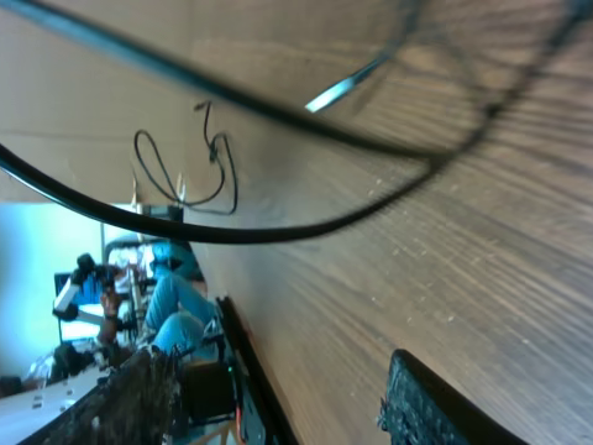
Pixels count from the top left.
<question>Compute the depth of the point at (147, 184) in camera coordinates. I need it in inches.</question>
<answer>36.4</answer>
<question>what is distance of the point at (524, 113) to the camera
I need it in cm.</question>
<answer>17.8</answer>
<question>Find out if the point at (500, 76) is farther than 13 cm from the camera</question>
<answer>yes</answer>
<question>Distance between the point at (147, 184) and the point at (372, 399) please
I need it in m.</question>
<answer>0.785</answer>
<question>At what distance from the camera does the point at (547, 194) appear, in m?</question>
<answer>0.169</answer>
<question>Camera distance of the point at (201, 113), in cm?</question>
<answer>74.6</answer>
